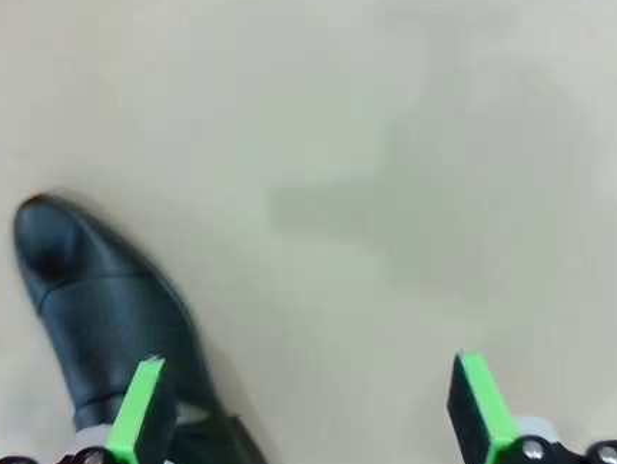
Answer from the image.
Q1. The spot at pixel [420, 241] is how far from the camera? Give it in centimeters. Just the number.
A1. 31.5

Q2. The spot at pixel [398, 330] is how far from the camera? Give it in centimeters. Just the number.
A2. 32.7

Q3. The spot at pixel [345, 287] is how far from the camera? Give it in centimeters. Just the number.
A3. 32.5

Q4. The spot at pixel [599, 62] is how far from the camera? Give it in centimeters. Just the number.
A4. 28.1

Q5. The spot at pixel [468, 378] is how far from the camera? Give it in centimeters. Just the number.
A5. 11.9

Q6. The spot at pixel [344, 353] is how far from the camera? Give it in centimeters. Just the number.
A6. 33.3

